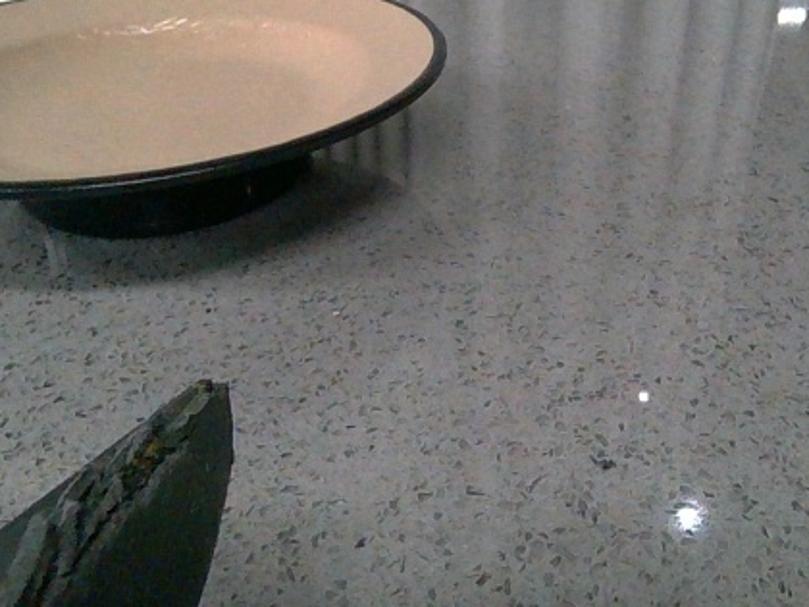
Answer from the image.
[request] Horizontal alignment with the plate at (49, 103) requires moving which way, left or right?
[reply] I'm going with left.
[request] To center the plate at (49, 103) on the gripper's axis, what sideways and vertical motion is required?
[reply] Move 17.9 cm left and 4.0 cm down.
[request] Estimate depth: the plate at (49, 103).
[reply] I'd say 31.0 cm.
